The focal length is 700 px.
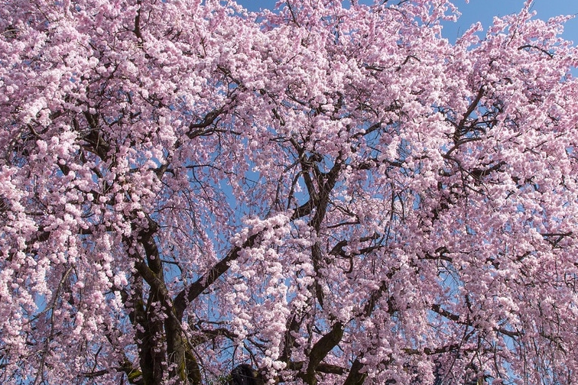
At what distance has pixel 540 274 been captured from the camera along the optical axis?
256 inches

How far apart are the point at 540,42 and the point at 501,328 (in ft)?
11.3

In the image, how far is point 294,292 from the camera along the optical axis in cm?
575

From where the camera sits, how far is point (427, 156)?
21.2 ft

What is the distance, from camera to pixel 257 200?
7.74 metres

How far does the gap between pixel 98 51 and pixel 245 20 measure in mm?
1837

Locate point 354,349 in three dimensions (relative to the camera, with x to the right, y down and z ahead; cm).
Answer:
(68, 163, 715)

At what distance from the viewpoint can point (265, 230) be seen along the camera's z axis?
6.10m

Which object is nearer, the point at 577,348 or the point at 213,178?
the point at 577,348

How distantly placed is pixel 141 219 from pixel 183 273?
123cm

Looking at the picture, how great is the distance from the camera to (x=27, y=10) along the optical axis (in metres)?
6.63

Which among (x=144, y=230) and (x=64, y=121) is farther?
(x=144, y=230)

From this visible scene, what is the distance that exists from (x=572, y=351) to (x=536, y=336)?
48cm

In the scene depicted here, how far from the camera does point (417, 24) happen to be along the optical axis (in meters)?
8.52

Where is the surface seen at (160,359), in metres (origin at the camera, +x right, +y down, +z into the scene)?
(-1.38, 1.80, 7.43)

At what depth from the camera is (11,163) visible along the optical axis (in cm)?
614

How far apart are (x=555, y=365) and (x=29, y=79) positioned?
17.1 ft

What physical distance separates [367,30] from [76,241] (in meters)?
4.27

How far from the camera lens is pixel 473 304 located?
21.7ft

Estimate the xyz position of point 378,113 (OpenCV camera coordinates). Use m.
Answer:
(0.90, -0.80, 7.14)
